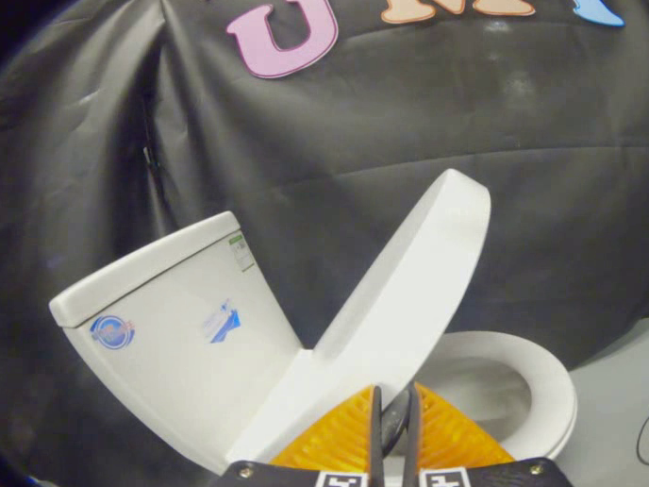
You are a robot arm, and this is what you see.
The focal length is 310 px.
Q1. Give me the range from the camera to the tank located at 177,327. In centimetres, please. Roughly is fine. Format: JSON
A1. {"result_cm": 40}

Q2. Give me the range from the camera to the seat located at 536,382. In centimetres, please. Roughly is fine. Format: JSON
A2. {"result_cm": 32}

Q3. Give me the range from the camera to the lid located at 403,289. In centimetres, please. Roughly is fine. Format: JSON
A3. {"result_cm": 14}

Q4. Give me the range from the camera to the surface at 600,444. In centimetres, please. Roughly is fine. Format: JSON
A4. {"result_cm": 33}

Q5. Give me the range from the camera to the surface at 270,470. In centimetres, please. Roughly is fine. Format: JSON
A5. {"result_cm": 7}

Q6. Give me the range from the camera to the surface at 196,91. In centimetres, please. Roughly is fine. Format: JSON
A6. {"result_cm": 86}

